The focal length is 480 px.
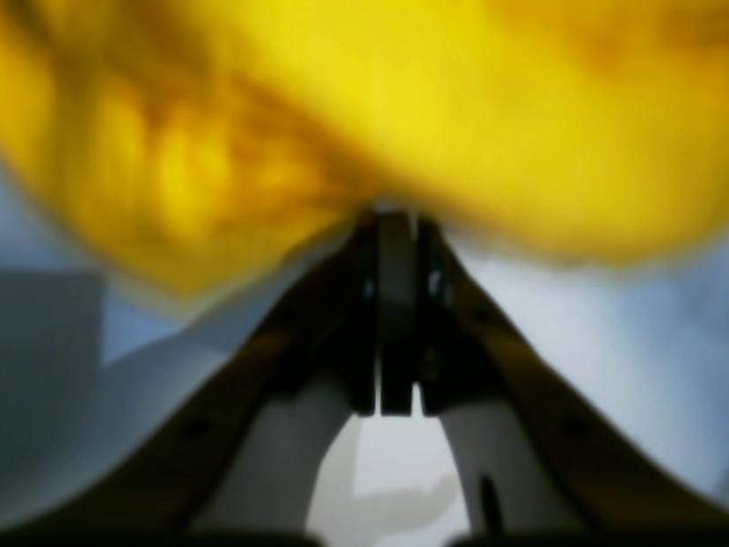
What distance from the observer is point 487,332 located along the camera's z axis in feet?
0.259

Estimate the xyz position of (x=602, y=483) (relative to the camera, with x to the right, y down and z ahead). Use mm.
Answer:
(28, 24, 54)

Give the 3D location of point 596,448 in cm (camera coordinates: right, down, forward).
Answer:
(2.9, 2.2, 5.9)

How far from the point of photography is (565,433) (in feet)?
0.200

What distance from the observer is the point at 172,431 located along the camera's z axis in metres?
0.064

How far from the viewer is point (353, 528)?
12.7 cm

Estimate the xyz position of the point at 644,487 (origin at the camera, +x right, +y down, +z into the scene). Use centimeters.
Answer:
(3.3, 2.5, 5.4)

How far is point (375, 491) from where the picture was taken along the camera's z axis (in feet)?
0.416

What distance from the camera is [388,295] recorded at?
0.094m

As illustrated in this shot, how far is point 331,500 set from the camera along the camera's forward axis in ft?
0.410

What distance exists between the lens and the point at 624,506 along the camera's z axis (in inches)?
2.01

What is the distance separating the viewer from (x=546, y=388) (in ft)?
0.224
